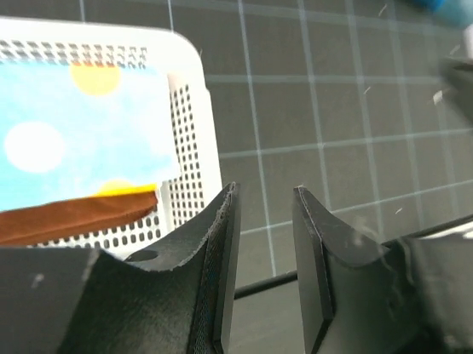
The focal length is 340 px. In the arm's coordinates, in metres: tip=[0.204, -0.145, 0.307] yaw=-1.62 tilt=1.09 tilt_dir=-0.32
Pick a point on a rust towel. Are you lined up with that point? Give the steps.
Rust towel: pixel (40, 224)
Spot straight below the gripper: (160, 197)
Gap right in the picture ≈ -0.118 m
Gap up in the picture ≈ -0.027 m
Picture right, in the arm's axes = (cos(yaw), sin(yaw)) = (cos(-1.62), sin(-1.62)) = (-0.049, -0.999)
Picture up, in the arm's axes = (-sin(yaw), cos(yaw)) = (0.999, -0.049)
Move = gap right × picture right + gap up × picture up = -0.118 × (-0.049, -0.999) + (-0.027) × (0.999, -0.049) = (-0.021, 0.119) m
Goal = tip + move = (0.204, -0.145) + (-0.021, 0.119) = (0.183, -0.026) m
Distance to move = √((-0.021)² + 0.119²) = 0.121 m
Lined up (within 0.02 m)? 0.121 ≥ 0.02, so no
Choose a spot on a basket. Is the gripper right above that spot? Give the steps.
Basket: pixel (60, 42)
Spot straight below the gripper: (160, 197)
Gap right in the picture ≈ -0.107 m
Gap up in the picture ≈ 0.138 m
Picture right, in the arm's axes = (cos(yaw), sin(yaw)) = (cos(-1.62), sin(-1.62)) = (-0.049, -0.999)
Picture up, in the arm's axes = (-sin(yaw), cos(yaw)) = (0.999, -0.049)
Move = gap right × picture right + gap up × picture up = -0.107 × (-0.049, -0.999) + 0.138 × (0.999, -0.049) = (0.143, 0.100) m
Goal = tip + move = (0.204, -0.145) + (0.143, 0.100) = (0.347, -0.045) m
Distance to move = √(0.143² + 0.100²) = 0.174 m
Lined up (within 0.02 m)? 0.174 ≥ 0.02, so no
